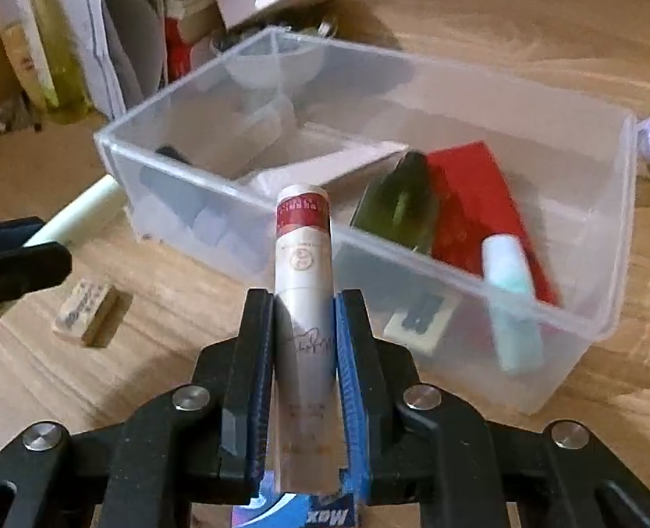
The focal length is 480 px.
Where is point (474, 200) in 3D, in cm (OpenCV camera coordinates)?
(8.4, -3.4, 25.9)

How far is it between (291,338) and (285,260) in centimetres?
2.3

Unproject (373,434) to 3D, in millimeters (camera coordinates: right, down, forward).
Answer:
(8, 29, 78)

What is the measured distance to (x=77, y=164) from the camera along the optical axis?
0.356 metres

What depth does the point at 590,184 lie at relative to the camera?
0.876 feet

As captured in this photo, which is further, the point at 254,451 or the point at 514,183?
the point at 514,183

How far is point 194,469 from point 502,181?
241mm

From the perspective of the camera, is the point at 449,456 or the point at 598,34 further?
the point at 598,34

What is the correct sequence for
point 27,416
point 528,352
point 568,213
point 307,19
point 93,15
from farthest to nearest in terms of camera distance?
point 307,19
point 93,15
point 568,213
point 27,416
point 528,352

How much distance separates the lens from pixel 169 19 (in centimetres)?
35.4

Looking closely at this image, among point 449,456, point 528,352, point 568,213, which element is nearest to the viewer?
point 449,456

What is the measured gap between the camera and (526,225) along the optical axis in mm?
277

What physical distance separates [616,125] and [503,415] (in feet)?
0.562

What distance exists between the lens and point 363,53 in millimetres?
291

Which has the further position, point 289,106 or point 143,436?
point 289,106

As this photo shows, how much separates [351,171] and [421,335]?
0.129 m

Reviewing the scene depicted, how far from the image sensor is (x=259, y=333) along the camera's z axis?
10.3 cm

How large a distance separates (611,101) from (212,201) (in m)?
0.325

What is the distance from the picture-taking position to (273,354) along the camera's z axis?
4.43 inches

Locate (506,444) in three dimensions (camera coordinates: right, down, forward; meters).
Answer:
(0.032, 0.033, 0.078)

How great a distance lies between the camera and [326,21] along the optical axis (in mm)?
368

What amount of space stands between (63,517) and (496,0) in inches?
15.72

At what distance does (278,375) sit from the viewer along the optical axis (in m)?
0.112
